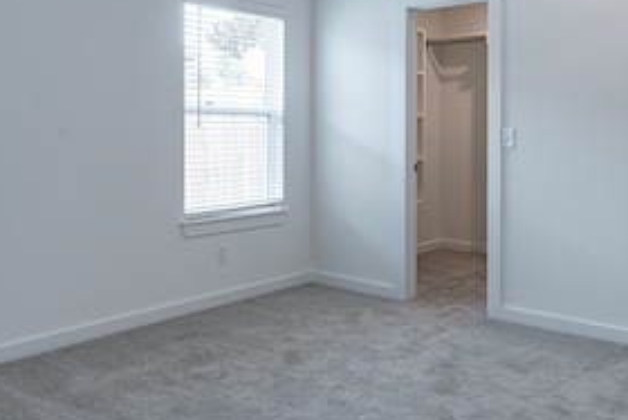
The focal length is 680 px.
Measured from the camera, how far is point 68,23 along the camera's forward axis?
3933mm

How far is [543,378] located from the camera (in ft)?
11.5

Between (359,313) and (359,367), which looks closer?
(359,367)

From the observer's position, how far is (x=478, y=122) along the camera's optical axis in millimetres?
6717

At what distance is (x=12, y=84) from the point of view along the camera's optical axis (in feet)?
12.2

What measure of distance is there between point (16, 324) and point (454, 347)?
244 cm

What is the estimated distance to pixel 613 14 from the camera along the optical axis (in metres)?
3.82

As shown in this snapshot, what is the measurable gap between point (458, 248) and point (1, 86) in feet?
15.5

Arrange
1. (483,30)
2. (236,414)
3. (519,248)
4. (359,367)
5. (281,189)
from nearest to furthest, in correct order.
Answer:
(236,414) < (359,367) < (519,248) < (281,189) < (483,30)

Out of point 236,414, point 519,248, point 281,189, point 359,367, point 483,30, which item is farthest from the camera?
point 483,30

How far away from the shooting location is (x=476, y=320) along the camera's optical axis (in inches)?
179

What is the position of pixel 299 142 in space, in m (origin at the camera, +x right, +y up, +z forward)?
(-0.11, 0.56, 5.46)

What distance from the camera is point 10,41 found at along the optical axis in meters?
3.69

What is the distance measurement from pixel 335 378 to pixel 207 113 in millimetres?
2169

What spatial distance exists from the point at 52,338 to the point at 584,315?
123 inches

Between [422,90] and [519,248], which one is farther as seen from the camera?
[422,90]

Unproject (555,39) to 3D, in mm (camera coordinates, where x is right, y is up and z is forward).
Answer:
(1510, 1070, 4086)

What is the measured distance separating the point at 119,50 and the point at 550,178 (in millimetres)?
2815

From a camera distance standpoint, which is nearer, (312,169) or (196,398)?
(196,398)

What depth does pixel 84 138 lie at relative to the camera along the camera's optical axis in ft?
13.5

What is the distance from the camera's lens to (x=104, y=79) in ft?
13.6

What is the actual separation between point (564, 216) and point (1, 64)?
338cm

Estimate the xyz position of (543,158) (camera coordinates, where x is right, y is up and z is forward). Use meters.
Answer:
(1.46, 0.34, 4.24)
